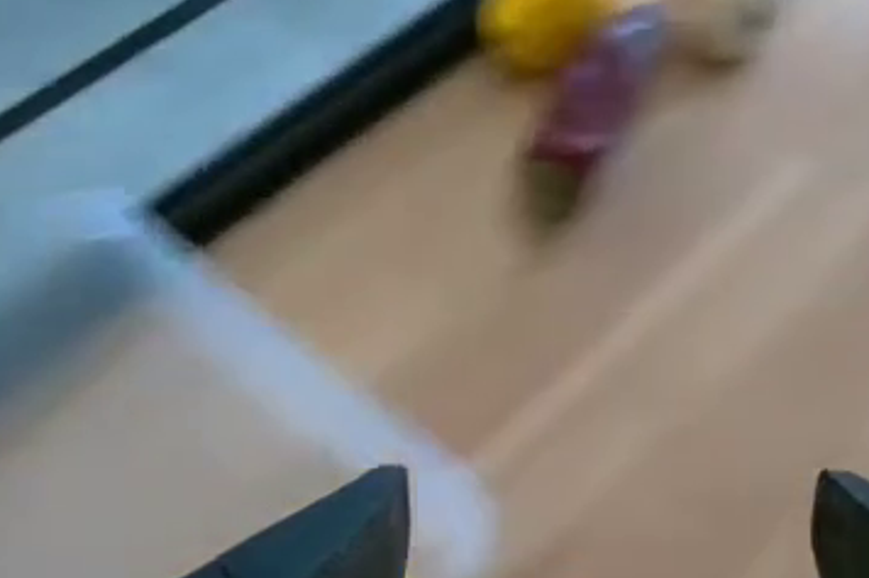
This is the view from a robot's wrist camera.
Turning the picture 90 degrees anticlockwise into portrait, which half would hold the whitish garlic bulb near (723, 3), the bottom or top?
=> top
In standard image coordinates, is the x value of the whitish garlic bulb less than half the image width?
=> no
